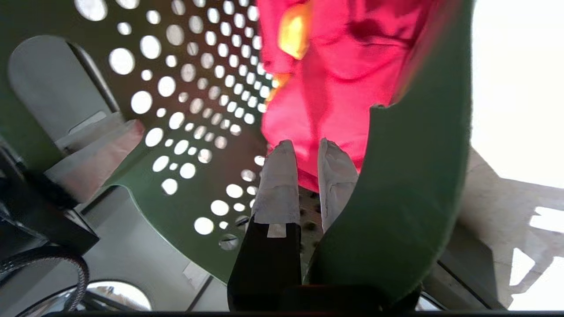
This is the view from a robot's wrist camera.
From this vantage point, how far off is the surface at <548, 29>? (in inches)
13.0

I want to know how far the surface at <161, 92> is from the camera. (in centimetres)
24.1

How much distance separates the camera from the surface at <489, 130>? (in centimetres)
43.5

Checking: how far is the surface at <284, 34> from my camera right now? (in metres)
0.304

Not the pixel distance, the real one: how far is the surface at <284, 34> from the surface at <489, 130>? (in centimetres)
35.5

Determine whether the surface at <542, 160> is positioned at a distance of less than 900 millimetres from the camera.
yes

